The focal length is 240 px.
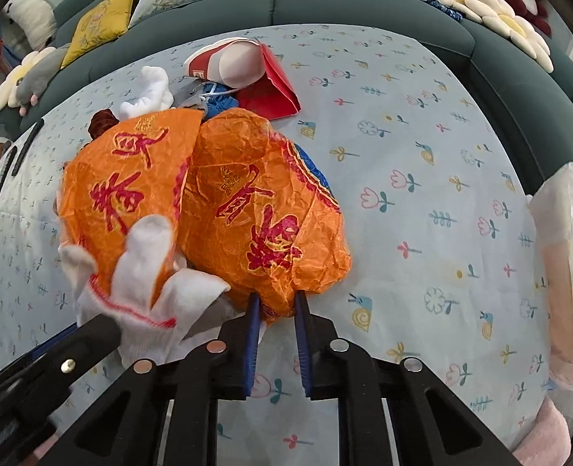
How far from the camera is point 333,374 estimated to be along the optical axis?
0.07 meters

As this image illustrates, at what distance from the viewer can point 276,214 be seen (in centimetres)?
11.5

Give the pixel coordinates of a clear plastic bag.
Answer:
[561,267]

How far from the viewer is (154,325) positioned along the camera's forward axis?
100 millimetres

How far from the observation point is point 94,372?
11.7 centimetres

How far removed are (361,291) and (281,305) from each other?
49 mm

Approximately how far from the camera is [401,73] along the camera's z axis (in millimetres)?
209

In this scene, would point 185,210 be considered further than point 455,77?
No

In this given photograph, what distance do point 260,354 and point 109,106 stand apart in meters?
0.37

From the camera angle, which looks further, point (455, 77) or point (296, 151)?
point (455, 77)

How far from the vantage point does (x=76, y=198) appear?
102 millimetres

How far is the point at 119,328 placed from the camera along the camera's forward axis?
9.6 cm

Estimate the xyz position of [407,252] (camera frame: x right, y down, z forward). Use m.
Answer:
(0.075, 0.012, 0.137)

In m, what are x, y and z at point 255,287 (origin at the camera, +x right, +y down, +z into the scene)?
(-0.015, 0.026, 0.113)

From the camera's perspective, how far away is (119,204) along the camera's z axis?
0.340 ft

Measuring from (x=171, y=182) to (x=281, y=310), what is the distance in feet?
0.29

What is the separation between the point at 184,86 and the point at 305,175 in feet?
0.71

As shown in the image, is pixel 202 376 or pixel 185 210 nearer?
pixel 202 376

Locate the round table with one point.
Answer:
(432,173)

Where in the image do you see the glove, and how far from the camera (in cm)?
(144, 274), 10.0 cm
